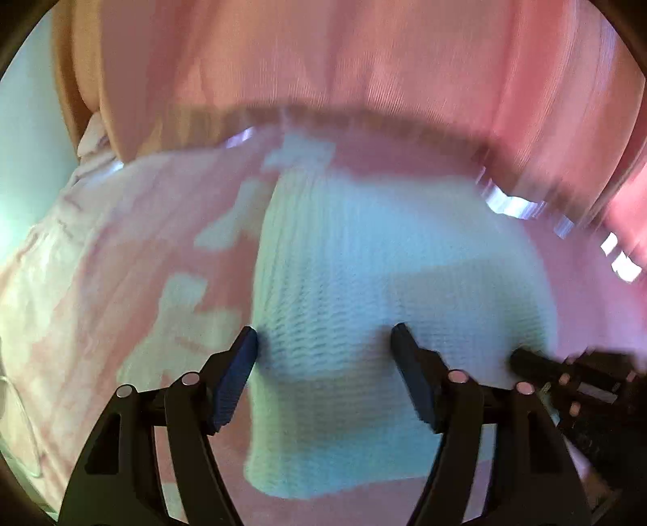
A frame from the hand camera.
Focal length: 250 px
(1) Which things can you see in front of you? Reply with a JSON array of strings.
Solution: ["white knitted cloth", "pink and white patterned fabric", "pink curtain", "black gripper fingers"]
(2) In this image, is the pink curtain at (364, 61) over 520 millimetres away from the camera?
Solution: No.
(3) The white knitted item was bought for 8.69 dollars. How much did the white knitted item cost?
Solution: 8.69 dollars
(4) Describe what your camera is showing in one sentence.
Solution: Black gripper fingers reach toward a folded white knitted cloth lying on a pink and white patterned fabric, with a pink curtain hanging behind it.
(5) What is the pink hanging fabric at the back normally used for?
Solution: A curtain is normally used to block light or give privacy.
